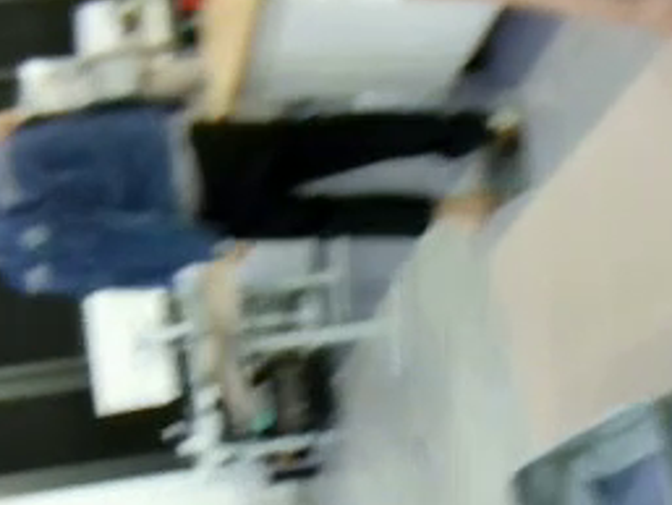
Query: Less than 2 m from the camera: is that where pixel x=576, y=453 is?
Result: yes
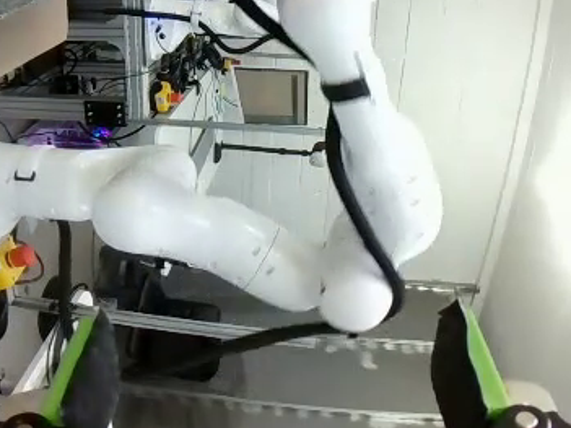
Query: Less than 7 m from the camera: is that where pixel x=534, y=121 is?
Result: yes
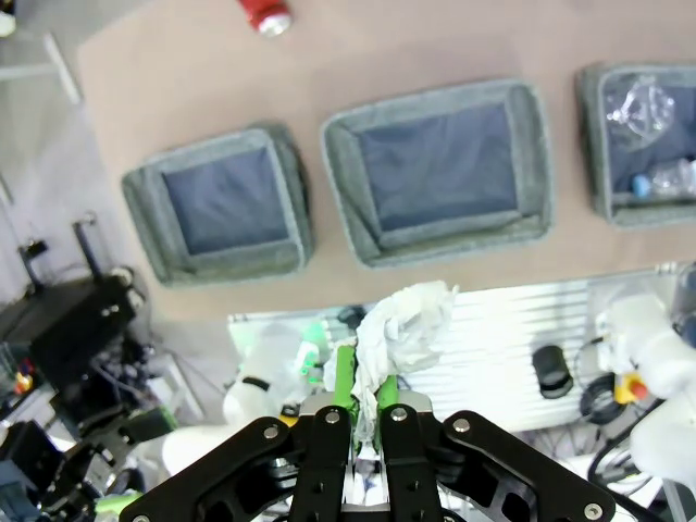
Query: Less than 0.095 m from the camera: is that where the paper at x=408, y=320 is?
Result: no
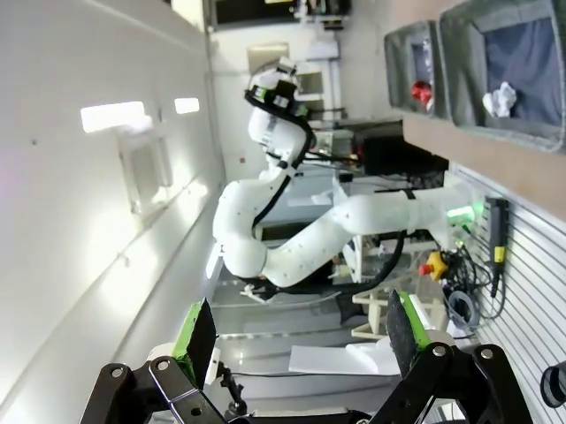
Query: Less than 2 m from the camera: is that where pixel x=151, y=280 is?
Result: no
